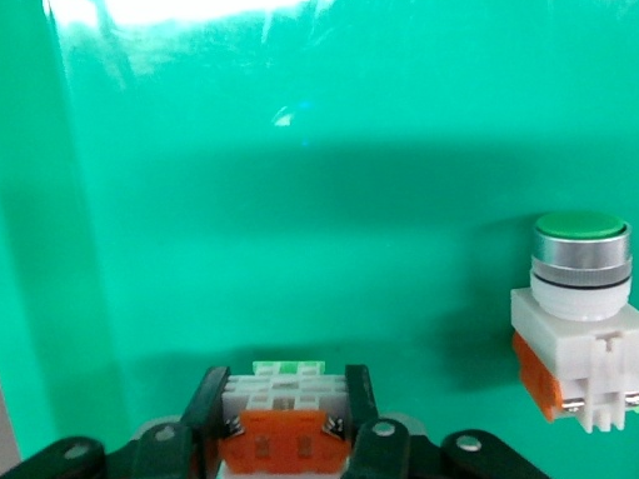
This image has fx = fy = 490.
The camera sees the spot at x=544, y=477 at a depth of 99 mm.
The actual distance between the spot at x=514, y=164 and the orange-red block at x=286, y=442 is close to 111 mm.
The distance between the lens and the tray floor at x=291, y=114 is 153 mm.
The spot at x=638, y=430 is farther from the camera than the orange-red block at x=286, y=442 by 59 mm.
